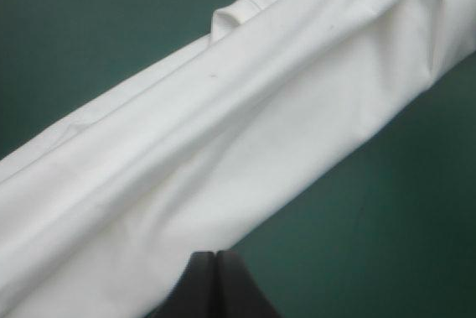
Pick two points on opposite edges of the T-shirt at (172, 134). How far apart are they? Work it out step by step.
True size ≈ 13.3 cm
Opposite edges: (129, 79), (248, 231)
Size in pixels = √((248 - 129)² + (231 - 79)²) = 193 px
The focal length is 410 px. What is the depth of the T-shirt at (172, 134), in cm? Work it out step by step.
Depth = focal length · true size / size in pixels = 410 · 13.3 / 193 = 28.3 cm
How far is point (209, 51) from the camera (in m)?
0.278
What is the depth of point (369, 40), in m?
0.303
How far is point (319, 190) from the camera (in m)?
0.291
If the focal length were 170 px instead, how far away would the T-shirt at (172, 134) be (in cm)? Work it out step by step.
Depth = focal length · true size / size in pixels = 170 · 13.3 / 193 = 11.7 cm
